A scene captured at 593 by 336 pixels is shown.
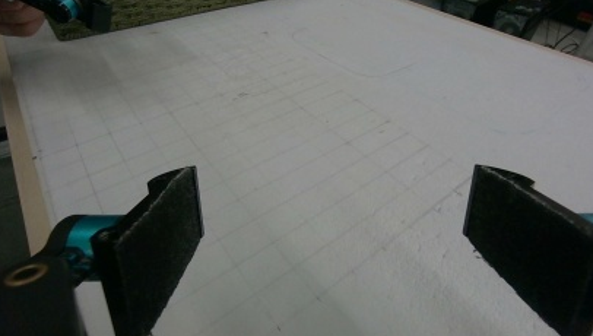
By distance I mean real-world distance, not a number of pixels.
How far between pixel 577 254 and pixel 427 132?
206 mm

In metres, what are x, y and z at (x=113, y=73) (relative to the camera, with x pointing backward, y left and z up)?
(-0.316, 0.182, 0.094)

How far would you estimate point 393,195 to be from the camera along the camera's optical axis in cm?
20.7

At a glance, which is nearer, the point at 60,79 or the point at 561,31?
the point at 60,79

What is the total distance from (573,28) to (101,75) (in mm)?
2827

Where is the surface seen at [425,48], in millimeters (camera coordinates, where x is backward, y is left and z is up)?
(-370, -152, 140)

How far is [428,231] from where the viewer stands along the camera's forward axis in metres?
0.187

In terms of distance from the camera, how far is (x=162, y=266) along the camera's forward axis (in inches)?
3.00

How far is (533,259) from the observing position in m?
0.073

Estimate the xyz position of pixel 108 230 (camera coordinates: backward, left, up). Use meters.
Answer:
(-0.065, 0.038, -0.013)

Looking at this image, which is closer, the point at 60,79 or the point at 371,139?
the point at 371,139

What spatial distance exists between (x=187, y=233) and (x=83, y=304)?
10.3cm

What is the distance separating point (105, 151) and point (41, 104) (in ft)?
0.328

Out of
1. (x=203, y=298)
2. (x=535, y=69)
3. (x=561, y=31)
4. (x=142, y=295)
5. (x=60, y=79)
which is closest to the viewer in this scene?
(x=142, y=295)

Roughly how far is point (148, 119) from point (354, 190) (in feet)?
0.584

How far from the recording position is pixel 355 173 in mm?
222

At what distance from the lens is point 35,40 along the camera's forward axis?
0.366 metres

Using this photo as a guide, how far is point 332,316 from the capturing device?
0.498 feet

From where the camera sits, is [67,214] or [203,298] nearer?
[203,298]

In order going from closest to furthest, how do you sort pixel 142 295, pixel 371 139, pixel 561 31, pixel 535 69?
pixel 142 295, pixel 371 139, pixel 535 69, pixel 561 31

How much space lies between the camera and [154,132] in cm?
25.1

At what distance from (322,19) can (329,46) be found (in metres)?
0.085

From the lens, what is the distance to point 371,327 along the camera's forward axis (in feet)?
0.486
